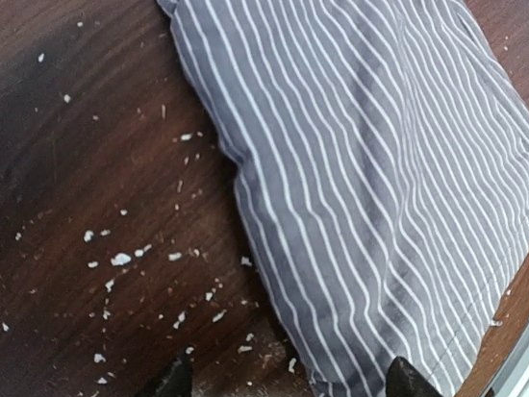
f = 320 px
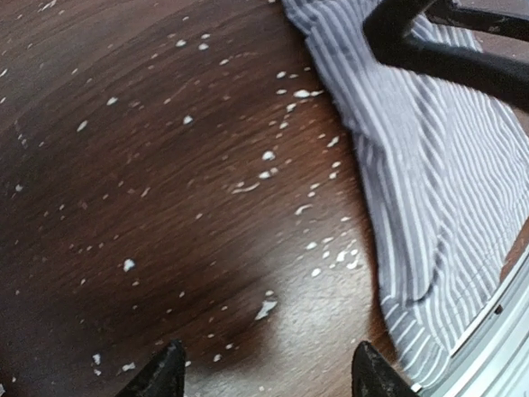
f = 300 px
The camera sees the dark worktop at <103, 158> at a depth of 5.0 in.
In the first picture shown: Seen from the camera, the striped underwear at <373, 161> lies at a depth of 4.7 in.
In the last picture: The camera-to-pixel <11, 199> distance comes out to 4.5 in.
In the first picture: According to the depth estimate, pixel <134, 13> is 4.6 in from the camera.
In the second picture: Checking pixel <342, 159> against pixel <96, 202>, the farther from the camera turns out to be pixel <342, 159>.
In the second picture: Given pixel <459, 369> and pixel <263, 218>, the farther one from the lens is pixel <459, 369>.
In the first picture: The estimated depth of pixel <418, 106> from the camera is 5.2 in.
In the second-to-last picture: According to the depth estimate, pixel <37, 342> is 3.8 in from the camera.
